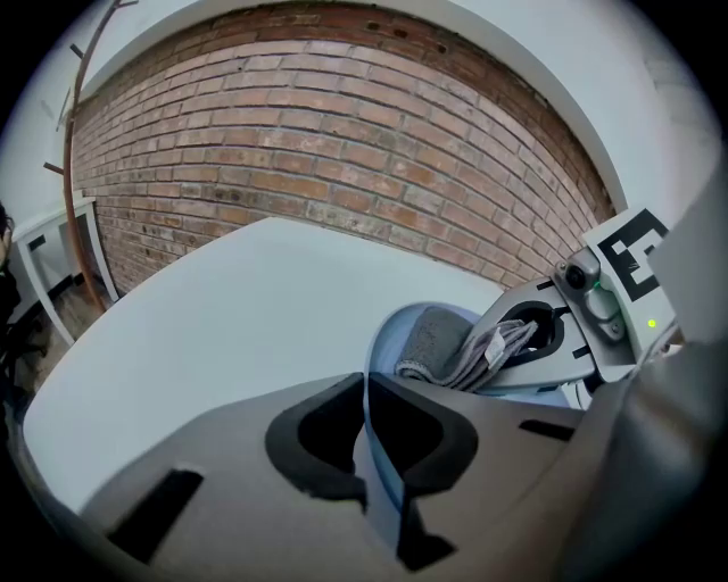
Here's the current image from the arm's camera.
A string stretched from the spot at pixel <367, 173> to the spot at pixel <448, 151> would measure 23.4 cm.
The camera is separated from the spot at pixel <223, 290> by 17.0 cm.
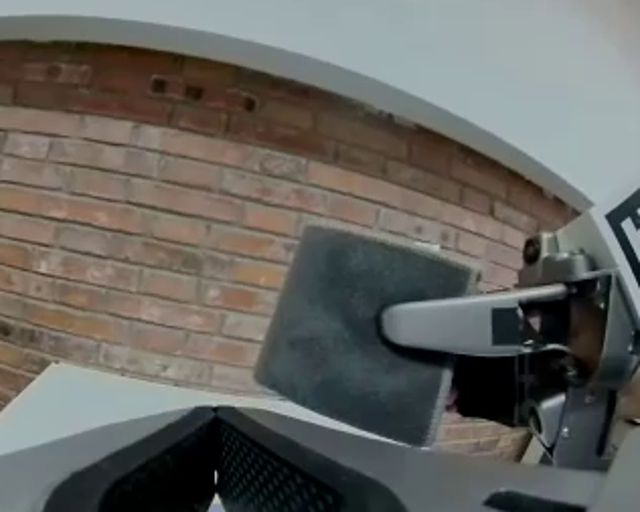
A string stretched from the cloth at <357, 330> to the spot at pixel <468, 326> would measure 6.2 cm.
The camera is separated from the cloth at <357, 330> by 18.8 cm.
